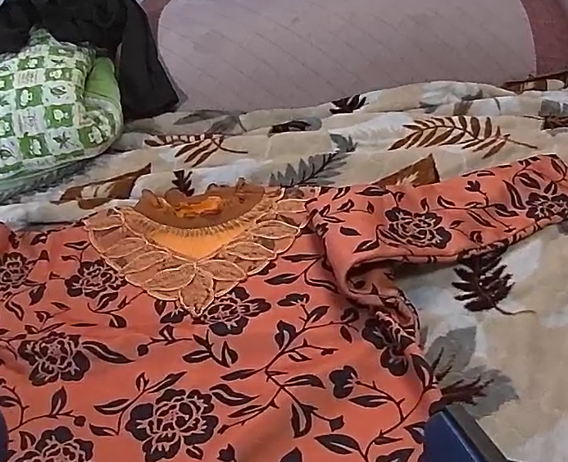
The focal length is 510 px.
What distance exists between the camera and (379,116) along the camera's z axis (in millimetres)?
732

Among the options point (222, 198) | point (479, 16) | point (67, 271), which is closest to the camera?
point (67, 271)

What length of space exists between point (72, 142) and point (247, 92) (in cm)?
28.5

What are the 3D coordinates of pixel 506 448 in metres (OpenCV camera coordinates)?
(0.169, 0.154, 0.319)

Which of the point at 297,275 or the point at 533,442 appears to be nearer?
the point at 533,442

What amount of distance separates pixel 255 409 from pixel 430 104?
22.20 inches

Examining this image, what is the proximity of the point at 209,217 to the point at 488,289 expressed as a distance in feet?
1.063

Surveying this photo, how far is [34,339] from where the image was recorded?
0.446 metres

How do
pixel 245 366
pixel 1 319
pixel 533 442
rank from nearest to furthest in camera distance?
pixel 533 442, pixel 245 366, pixel 1 319

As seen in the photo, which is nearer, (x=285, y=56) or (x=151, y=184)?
(x=151, y=184)

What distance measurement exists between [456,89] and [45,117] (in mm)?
631

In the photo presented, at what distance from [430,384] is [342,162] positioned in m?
0.363

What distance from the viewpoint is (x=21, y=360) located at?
1.412 ft

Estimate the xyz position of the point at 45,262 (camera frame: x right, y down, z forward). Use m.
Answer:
(-0.281, 0.036, 0.547)

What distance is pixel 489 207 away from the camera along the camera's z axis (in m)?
0.534

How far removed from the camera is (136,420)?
36.8cm

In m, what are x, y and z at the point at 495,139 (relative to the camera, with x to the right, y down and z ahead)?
(0.291, -0.126, 0.638)

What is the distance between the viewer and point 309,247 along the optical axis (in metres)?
0.533

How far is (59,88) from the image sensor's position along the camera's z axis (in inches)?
26.62

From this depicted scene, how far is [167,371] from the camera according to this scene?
40.8cm

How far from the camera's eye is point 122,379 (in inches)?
15.93

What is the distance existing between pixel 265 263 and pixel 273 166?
179 millimetres
